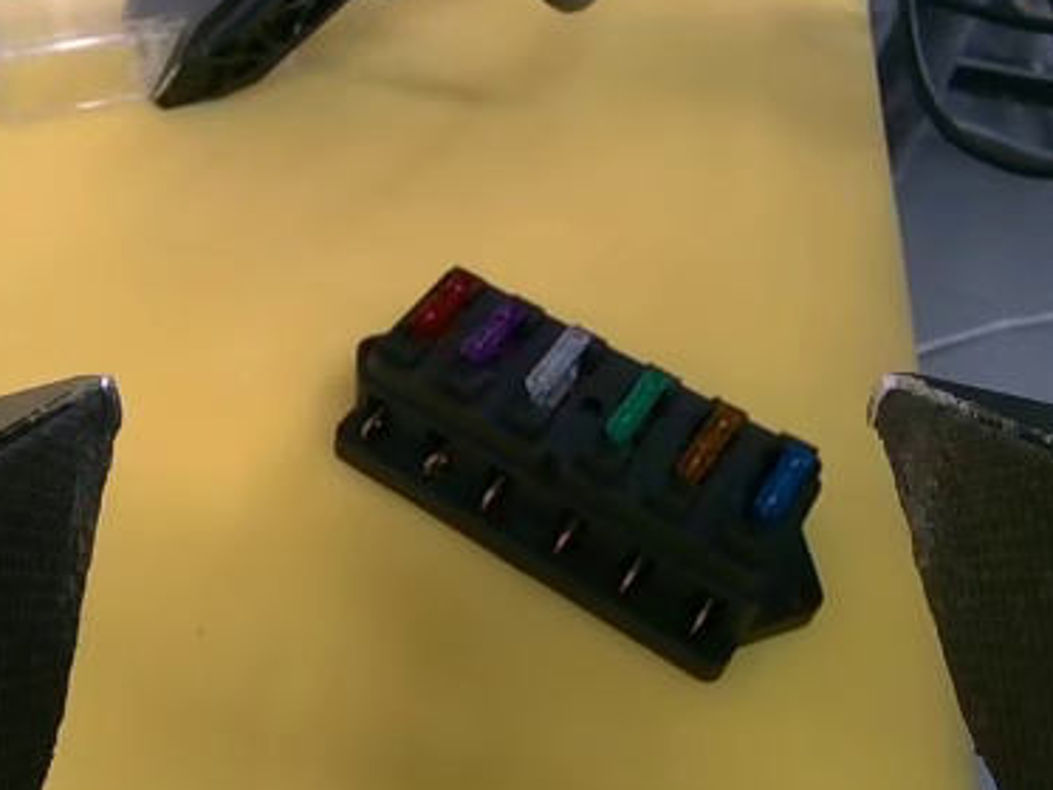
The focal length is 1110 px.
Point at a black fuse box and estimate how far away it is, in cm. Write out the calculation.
Position in the image: (628, 489)
Edges: (383, 336), (819, 601)
Apparent span = √((819 − 383)² + (601 − 336)²) = 510 px
Real span ≈ 10.4 cm
Distance from the camera = focal length × real span ÷ apparent span = 1110 × 10.4 ÷ 510 = 22.6 cm
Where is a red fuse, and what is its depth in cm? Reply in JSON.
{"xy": [458, 286], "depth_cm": 24.9}
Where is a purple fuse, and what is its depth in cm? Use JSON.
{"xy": [509, 320], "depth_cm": 24.1}
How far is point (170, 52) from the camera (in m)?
0.33
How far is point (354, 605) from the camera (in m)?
0.23
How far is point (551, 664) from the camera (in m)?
0.22
